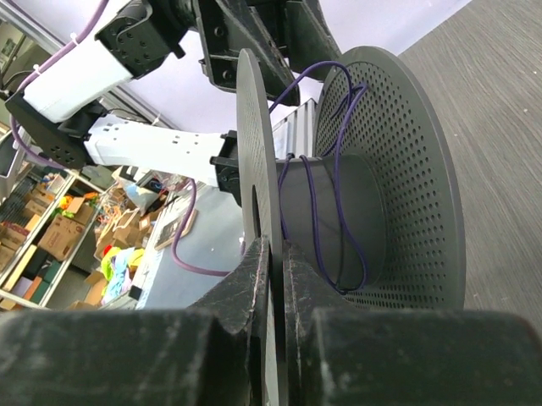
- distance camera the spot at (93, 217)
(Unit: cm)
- 425.9 cm
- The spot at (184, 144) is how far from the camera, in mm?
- 511 mm
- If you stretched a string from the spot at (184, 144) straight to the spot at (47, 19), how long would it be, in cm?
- 44.5 cm
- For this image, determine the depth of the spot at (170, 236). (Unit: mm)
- 897 mm
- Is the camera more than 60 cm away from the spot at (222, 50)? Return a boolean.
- false
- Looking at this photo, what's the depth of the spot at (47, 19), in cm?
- 70.2 cm
